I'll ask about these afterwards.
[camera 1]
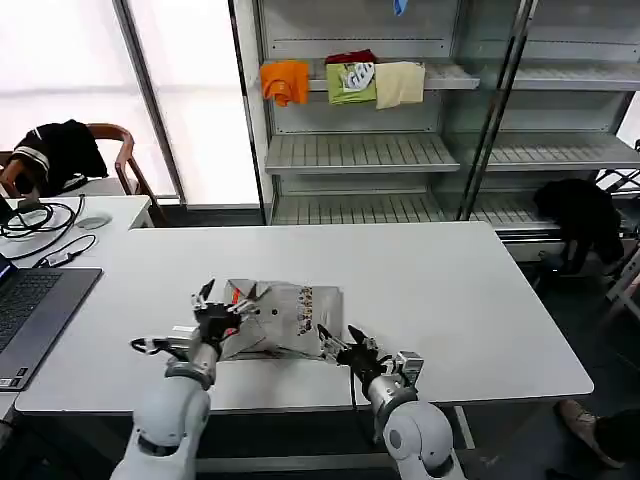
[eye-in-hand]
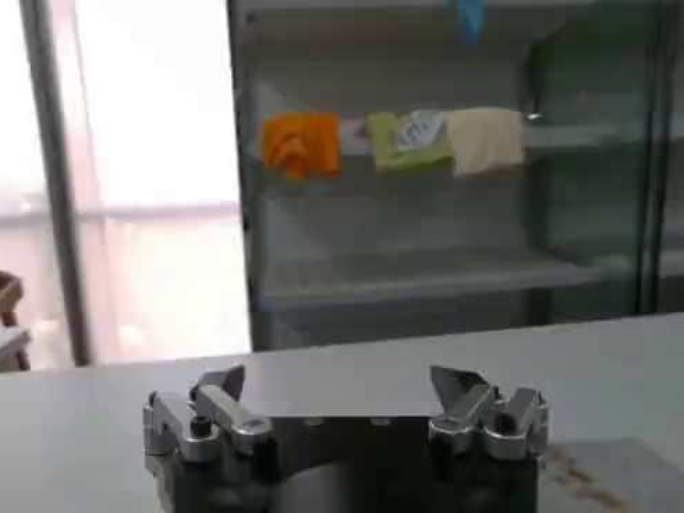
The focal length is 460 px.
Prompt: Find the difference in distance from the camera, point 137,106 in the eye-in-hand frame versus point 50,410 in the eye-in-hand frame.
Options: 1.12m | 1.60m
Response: 1.12m

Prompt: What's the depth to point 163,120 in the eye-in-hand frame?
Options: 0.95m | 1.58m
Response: 1.58m

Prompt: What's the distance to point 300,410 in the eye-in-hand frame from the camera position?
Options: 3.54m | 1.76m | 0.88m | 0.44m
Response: 0.44m

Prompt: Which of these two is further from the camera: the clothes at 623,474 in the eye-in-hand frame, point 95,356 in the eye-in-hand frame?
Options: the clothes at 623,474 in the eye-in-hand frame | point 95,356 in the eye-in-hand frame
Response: point 95,356 in the eye-in-hand frame

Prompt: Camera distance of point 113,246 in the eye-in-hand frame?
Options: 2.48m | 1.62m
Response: 1.62m

